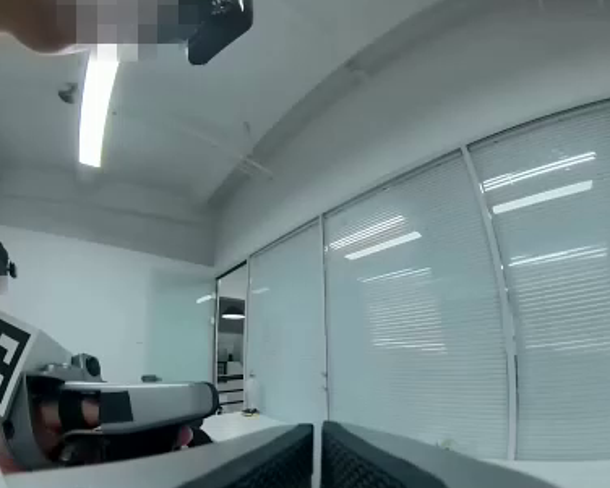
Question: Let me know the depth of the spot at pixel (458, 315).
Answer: 1.02 m

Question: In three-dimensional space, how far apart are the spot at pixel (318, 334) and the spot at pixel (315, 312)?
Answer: 0.17 m

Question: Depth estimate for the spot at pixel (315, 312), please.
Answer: 1.70 m

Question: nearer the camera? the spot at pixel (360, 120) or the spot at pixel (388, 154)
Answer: the spot at pixel (388, 154)

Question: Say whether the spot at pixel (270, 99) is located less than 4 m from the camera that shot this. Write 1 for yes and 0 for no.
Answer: 1

